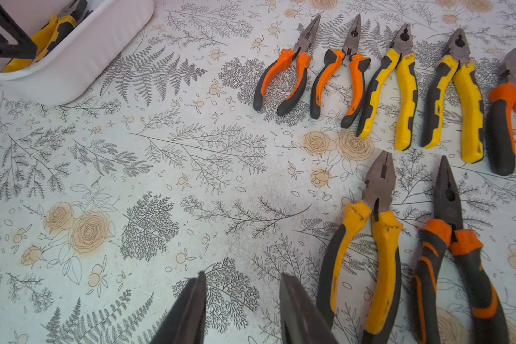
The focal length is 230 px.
How far are the gripper fingertips from the white storage box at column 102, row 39?
Answer: 13.4 inches away.
How far are the gripper fingertips from the yellow-handled pliers at column 373, row 205?
Answer: 6.4 inches away.
How far are the gripper fingertips from the yellow-and-black pliers at column 455, row 66?
Answer: 13.3 inches away.
